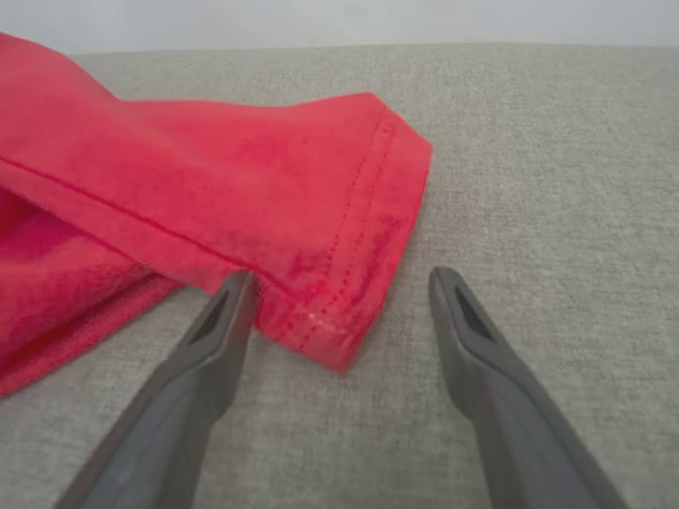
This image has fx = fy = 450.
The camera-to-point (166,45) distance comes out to 45.9 centimetres.
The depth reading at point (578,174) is 14.9 centimetres.
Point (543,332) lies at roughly 10.7 centimetres from the camera.
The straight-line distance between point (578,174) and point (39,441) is 17.3 centimetres.
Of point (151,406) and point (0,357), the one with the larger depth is point (0,357).
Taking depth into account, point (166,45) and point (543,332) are 47.6 centimetres apart.
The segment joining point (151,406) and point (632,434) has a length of 9.5 centimetres.
